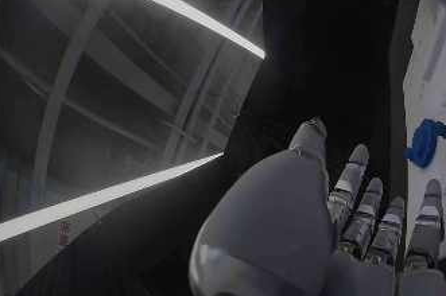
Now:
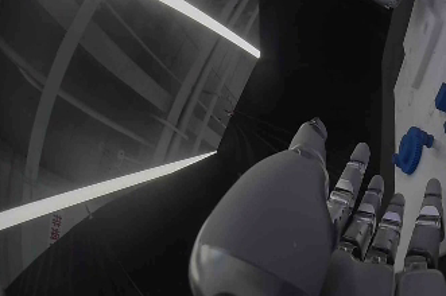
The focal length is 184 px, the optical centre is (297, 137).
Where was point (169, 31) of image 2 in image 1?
[173, 35]
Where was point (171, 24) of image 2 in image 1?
[175, 28]
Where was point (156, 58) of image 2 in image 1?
[161, 62]
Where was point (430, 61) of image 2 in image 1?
[441, 51]
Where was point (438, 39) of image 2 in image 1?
out of view
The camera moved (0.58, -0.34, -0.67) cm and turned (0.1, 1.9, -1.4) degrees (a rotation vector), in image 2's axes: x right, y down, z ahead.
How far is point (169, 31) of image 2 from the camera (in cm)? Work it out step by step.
Match in image 1: (173, 35)
Lens distortion: too large to triangulate
Depth by eye ≈ 189.9 cm
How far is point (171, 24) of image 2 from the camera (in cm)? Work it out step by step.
Match in image 1: (175, 28)
Lens distortion: too large to triangulate
Depth by eye ≈ 191.0 cm
